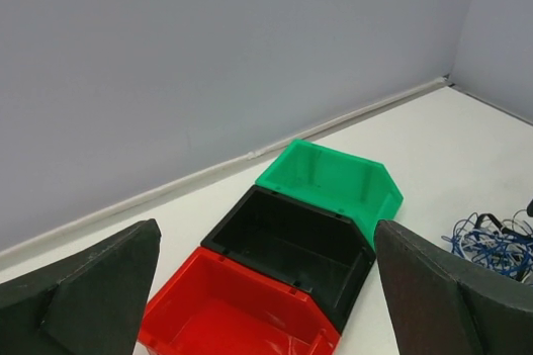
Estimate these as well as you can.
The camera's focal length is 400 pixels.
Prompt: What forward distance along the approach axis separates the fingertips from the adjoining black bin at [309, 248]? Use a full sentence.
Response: To be level with the adjoining black bin at [309, 248], the gripper must still advance 186 mm.

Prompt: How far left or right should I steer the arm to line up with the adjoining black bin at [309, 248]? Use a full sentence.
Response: To line the gripper up with the adjoining black bin at [309, 248], it needs to move 44 mm right.

